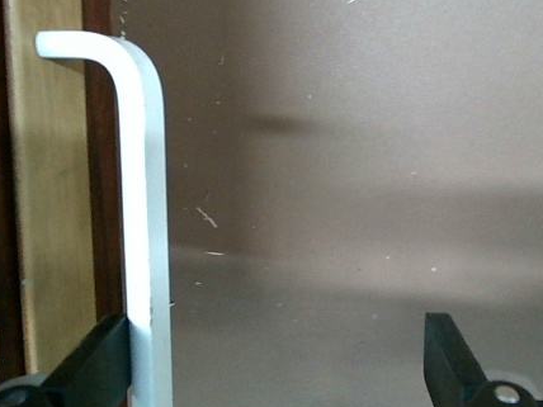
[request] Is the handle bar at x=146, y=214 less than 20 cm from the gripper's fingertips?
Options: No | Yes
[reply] Yes
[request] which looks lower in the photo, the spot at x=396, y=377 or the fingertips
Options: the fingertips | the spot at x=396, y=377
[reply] the spot at x=396, y=377
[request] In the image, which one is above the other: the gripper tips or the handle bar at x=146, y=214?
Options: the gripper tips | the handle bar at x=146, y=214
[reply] the handle bar at x=146, y=214
